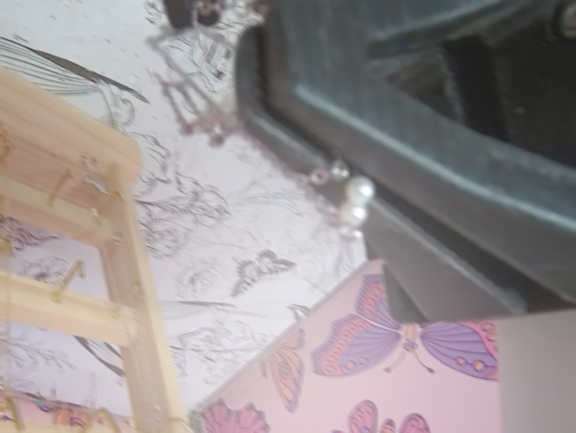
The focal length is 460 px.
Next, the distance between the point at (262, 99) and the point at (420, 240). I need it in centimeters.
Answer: 3.8cm.
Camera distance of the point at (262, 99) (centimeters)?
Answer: 6.8cm.
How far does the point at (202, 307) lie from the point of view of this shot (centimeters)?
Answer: 57.2cm.
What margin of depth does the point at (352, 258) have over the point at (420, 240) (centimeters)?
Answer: 56.4cm.
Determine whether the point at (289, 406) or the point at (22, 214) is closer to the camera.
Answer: The point at (22, 214).
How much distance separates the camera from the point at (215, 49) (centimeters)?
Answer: 39.2cm.
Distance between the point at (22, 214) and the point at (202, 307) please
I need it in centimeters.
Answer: 31.4cm.
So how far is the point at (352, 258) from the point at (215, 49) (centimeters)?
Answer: 34.9cm.
